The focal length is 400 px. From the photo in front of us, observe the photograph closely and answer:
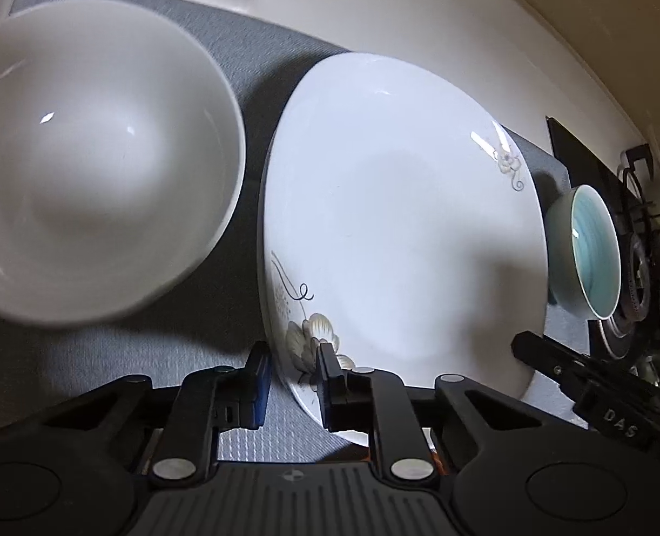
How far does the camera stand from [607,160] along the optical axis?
50.8 cm

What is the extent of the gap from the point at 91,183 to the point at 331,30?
0.19 metres

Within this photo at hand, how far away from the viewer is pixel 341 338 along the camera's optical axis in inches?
7.22

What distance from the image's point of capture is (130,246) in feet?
0.49

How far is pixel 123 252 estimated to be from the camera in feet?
0.48

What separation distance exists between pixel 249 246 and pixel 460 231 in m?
0.13

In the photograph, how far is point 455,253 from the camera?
0.24 meters

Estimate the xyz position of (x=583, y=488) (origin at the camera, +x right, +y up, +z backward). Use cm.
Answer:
(4.4, -3.7, -5.1)

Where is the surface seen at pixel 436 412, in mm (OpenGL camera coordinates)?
(26, -35, -92)

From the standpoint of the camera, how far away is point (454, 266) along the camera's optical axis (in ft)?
0.77

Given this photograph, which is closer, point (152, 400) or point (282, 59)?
point (152, 400)

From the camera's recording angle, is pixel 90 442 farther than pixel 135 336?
No

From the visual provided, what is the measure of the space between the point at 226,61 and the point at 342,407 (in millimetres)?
173

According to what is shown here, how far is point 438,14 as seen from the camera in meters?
0.32

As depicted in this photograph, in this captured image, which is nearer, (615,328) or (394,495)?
(394,495)

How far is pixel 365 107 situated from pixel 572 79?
421 millimetres

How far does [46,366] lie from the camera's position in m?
0.13
